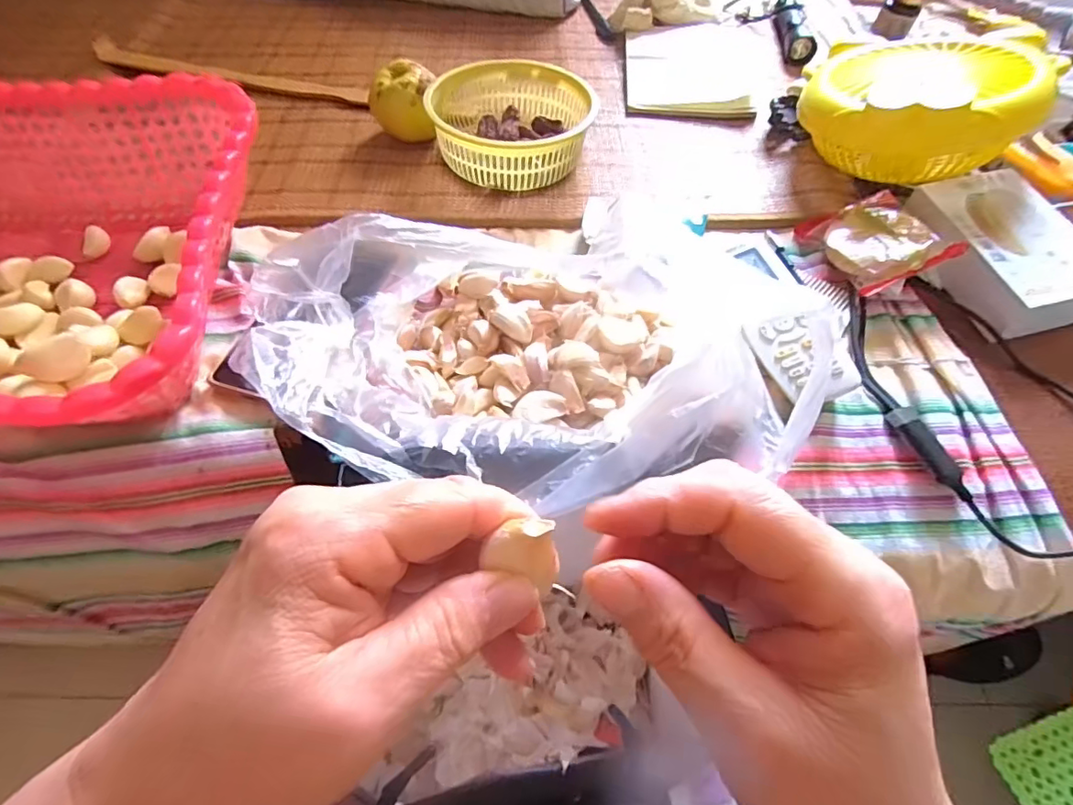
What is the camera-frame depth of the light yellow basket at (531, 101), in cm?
51.9
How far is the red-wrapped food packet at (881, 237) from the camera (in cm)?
44.0
